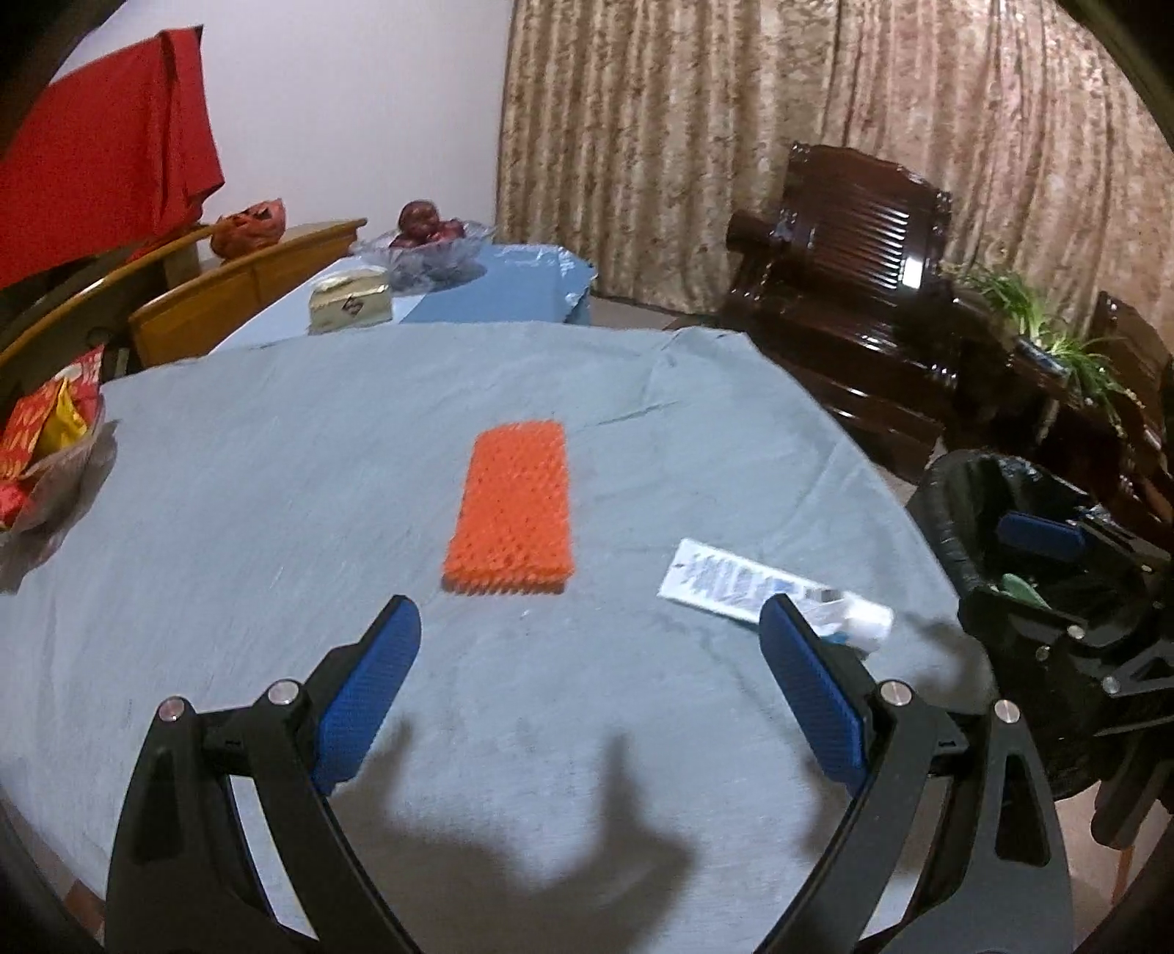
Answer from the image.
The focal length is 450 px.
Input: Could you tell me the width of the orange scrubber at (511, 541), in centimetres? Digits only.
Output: 6.5
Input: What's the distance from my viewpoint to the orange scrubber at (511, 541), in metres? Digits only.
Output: 0.244
